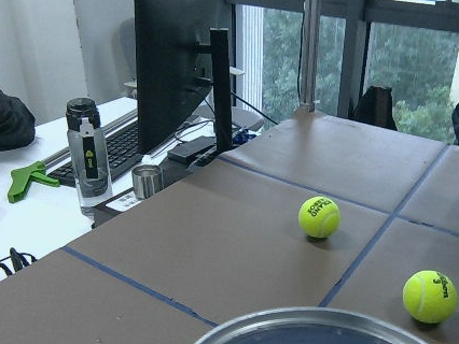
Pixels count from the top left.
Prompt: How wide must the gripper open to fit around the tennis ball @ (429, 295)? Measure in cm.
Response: 6.7 cm

